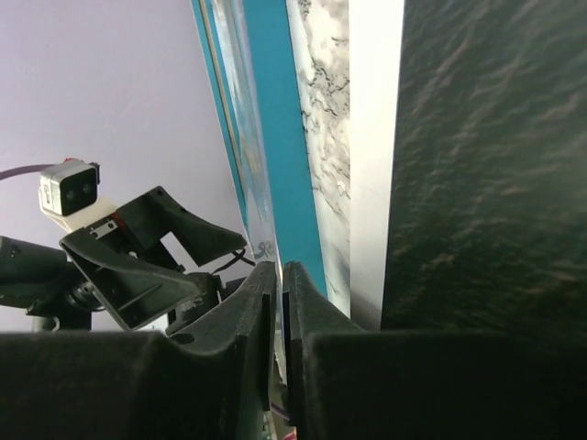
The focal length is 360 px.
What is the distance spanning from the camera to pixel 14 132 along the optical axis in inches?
24.66

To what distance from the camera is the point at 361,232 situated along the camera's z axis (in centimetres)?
9.3

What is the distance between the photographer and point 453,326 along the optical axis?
2.49 inches

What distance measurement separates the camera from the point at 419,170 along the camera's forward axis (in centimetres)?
6.1

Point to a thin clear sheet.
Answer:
(249, 137)

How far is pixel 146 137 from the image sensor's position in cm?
68.1

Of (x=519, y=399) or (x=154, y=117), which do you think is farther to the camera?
(x=154, y=117)

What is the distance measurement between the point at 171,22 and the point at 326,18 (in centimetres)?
63.4

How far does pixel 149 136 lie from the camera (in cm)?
68.2

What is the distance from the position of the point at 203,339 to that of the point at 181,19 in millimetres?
683

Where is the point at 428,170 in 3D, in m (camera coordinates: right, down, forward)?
(0.021, -0.008, 0.058)

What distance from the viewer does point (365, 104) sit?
0.238 feet

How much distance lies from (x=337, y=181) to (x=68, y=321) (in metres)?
0.404

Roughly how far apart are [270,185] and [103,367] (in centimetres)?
12.4

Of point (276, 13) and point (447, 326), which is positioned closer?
point (447, 326)

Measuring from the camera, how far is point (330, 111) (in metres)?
0.110

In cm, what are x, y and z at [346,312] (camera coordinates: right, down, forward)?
(2.1, 3.7, 14.8)
